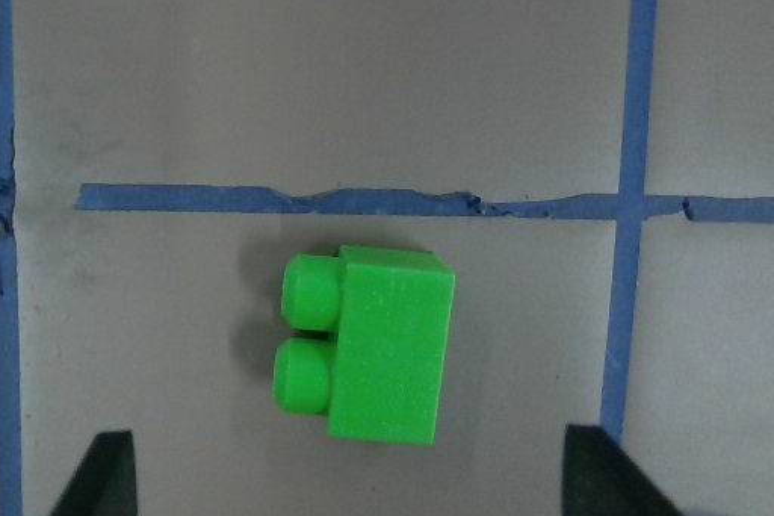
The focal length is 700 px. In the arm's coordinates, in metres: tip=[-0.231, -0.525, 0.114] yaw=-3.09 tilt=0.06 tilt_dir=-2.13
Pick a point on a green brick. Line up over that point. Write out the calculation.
Green brick: at (378, 303)
Spot straight below the gripper: (319, 336)
Gap right in the image: about 0.020 m
Gap up in the image: about 0.013 m
Image right, in the arm's axes = (cos(yaw), sin(yaw)) = (cos(-3.09), sin(-3.09)) = (-0.999, -0.052)
Image up, in the arm's axes = (-sin(yaw), cos(yaw)) = (0.052, -0.999)
Move = gap right * image right + gap up * image up = 0.020 * (-0.999, -0.052) + 0.013 * (0.052, -0.999) = (-0.019, -0.014) m
Target = tip + move = (-0.231, -0.525) + (-0.019, -0.014) = (-0.250, -0.539) m
Length of the move = sqrt((-0.019)^2 + (-0.014)^2) = 0.024 m
Already lined up (within 0.02 m)? 0.024 >= 0.02, so no
